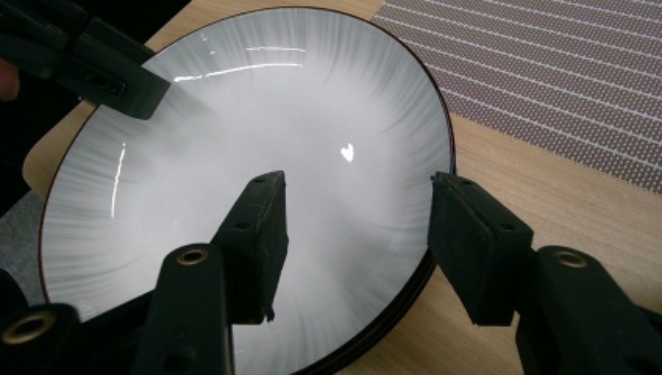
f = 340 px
Prompt: The surface at x=628, y=239 is how far from the surface at x=623, y=219? (Unit: meters) Answer in a sentence.
Response: The 3D distance between the surface at x=623, y=219 and the surface at x=628, y=239 comes to 0.009 m.

Prompt: Work out how far the surface at x=339, y=239 is from the camera's viewpoint. (Unit: meters) Answer in a sentence.
Response: The surface at x=339, y=239 appears at a camera distance of 0.141 m.

Prompt: How far is the surface at x=400, y=202 from me, looking through this camera? (Unit: meters) Answer in a sentence.
Response: The surface at x=400, y=202 has a depth from the camera of 0.126 m.

Prompt: Find which of the surface at x=372, y=17 and the surface at x=373, y=211 lies farther from the camera. Answer in a sentence.
Response: Between the surface at x=372, y=17 and the surface at x=373, y=211, the more distant from the lens is the surface at x=372, y=17.

Prompt: how far away is the surface at x=372, y=17 from the surface at x=656, y=205
(Unit: meters) Answer in a sentence.
Response: The real-world distance between the surface at x=656, y=205 and the surface at x=372, y=17 is approximately 0.186 m.

Prompt: Report the depth value at the surface at x=656, y=205. (Unit: meters) Answer in a sentence.
Response: The surface at x=656, y=205 lies at roughly 0.143 m from the camera.

Prompt: Tell me how far into the scene the surface at x=623, y=219 sits, measured from the camera. (Unit: meters) Answer in a sentence.
Response: Along the camera's viewing axis, the surface at x=623, y=219 is 0.143 m out.

Prompt: Need depth of the surface at x=628, y=239 from the camera. (Unit: meters) Answer in a sentence.
Response: In camera coordinates, the surface at x=628, y=239 has a depth of 0.139 m.

